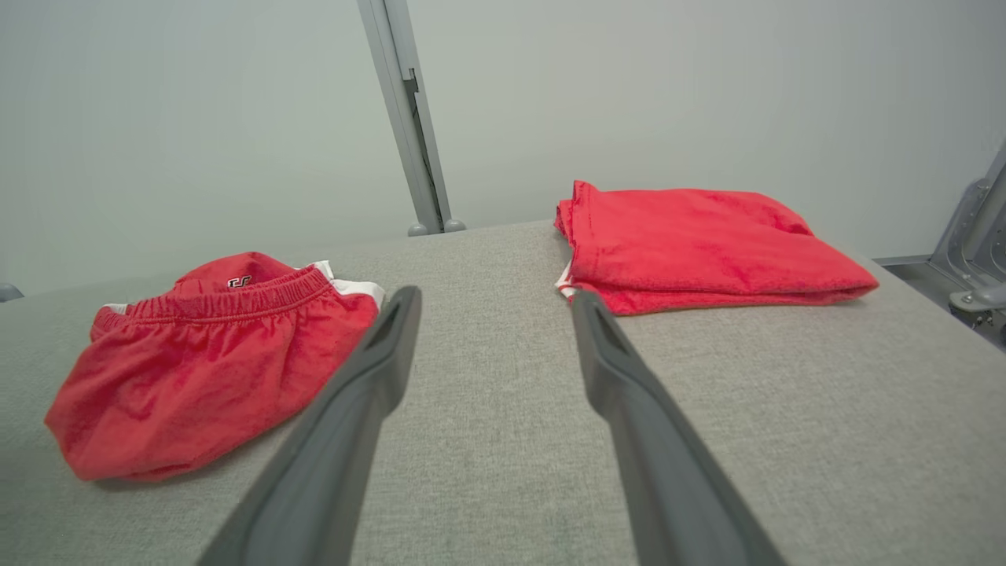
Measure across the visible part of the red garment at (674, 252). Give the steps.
Physical span ≈ 19.7 cm
Edge pixels: (570, 245), (858, 265)
Span in pixels = √((858 - 570)² + (265 - 245)²) = 289 px
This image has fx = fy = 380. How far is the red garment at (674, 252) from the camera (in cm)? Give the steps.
Depth = focal length × physical span / span in pixels = 380 × 19.7 / 289 = 25.9 cm
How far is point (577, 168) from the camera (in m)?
0.65
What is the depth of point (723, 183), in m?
0.66
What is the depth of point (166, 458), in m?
0.18
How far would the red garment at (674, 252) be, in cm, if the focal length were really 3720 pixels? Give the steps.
Depth = focal length × physical span / span in pixels = 3720 × 19.7 / 289 = 253.6 cm
